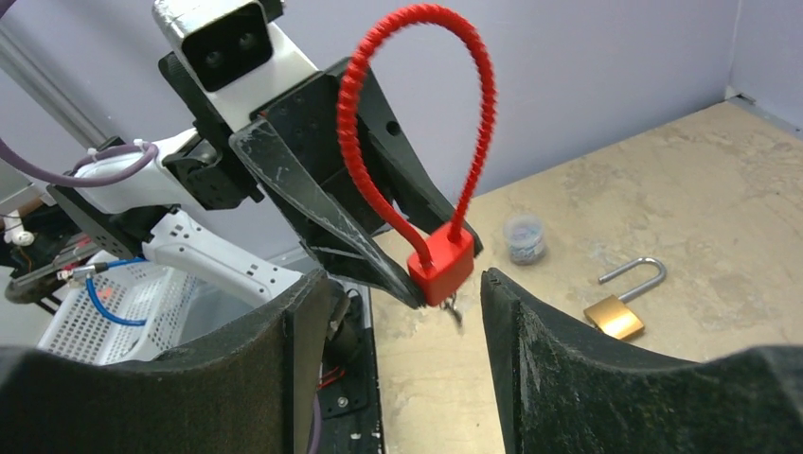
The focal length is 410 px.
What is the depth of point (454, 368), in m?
0.552
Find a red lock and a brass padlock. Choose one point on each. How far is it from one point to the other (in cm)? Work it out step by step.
Red lock: pixel (441, 274), depth ≈ 19.0 cm
Brass padlock: pixel (609, 314), depth ≈ 50.8 cm
Difference across the image ≈ 24.7 cm
Depth difference = 50.8 - 19.0 = 31.8 cm
Total distance = √(difference across the image² + depth difference²) = √(24.7² + 31.8²) = 40.3 cm
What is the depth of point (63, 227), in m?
1.421
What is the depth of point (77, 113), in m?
0.605
